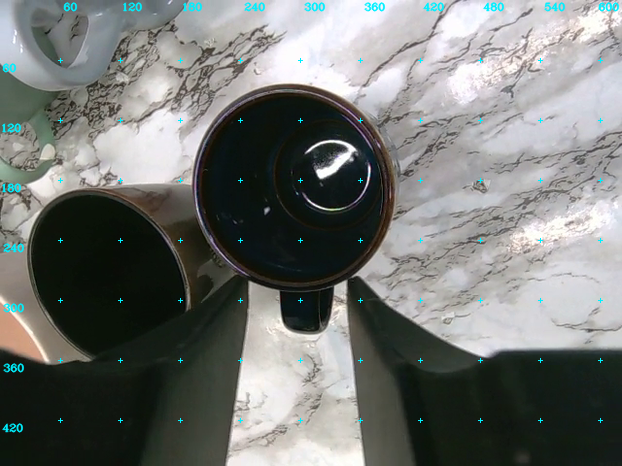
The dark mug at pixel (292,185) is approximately six centimetres in width.
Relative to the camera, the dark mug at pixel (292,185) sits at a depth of eighteen centimetres.
